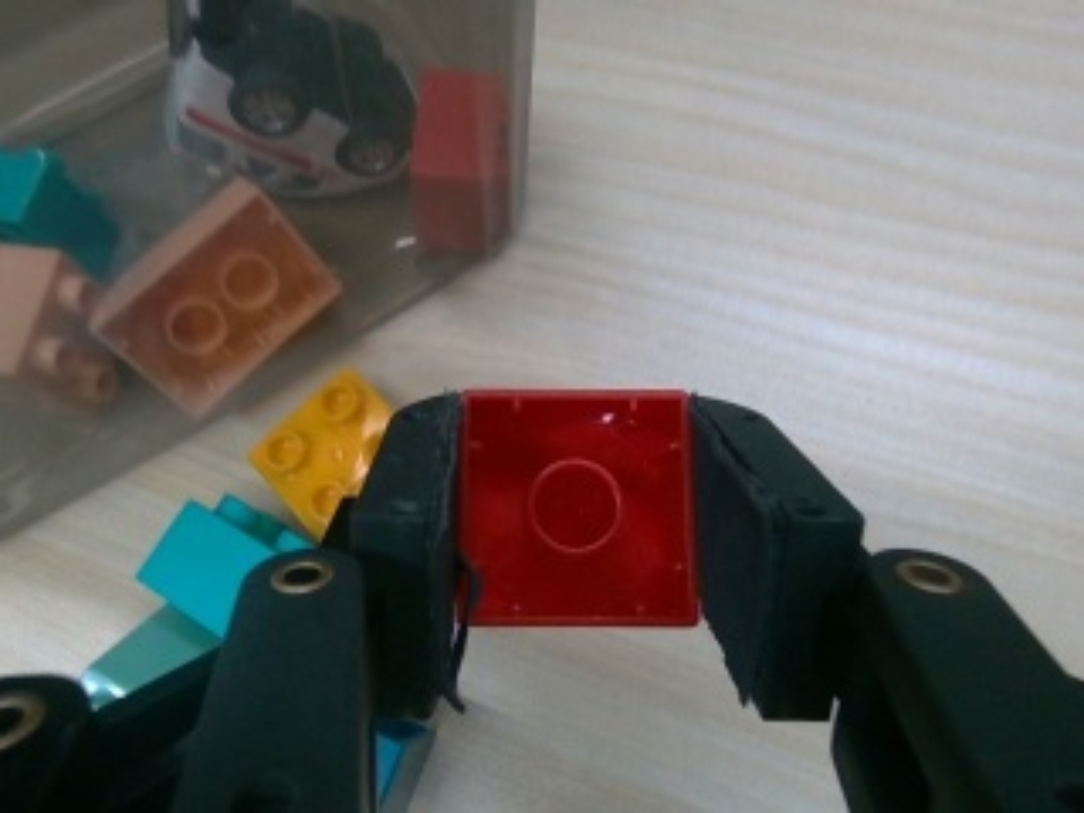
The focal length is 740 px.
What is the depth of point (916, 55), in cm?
21.2
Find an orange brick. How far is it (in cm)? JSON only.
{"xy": [320, 445], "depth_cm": 16.7}
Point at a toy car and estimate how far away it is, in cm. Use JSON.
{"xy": [286, 86], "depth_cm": 15.8}
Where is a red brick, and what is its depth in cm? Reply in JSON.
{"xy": [574, 506], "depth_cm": 9.4}
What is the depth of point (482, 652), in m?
0.168
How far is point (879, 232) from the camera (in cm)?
19.4
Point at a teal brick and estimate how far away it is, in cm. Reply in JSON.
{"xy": [5, 191], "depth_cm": 17.9}
